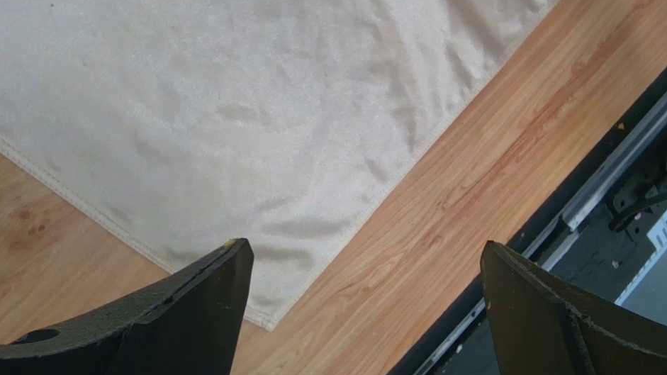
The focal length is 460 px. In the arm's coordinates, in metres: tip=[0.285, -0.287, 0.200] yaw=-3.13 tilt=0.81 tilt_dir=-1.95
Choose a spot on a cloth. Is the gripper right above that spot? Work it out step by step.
Cloth: pixel (217, 79)
Spot straight below the gripper: (265, 185)
Gap right in the picture ≈ -0.030 m
Gap up in the picture ≈ 0.070 m
Picture right, in the arm's axes = (cos(yaw), sin(yaw)) = (cos(-3.13), sin(-3.13)) = (-1.000, -0.012)
Picture up, in the arm's axes = (-sin(yaw), cos(yaw)) = (0.012, -1.000)
Move = gap right * picture right + gap up * picture up = -0.030 * (-1.000, -0.012) + 0.070 * (0.012, -1.000) = (0.031, -0.070) m
Goal = tip + move = (0.285, -0.287) + (0.031, -0.070) = (0.316, -0.357) m
Distance to move = sqrt(0.031^2 + (-0.070)^2) = 0.077 m
Lined up (within 0.02 m)? 0.077 >= 0.02, so no
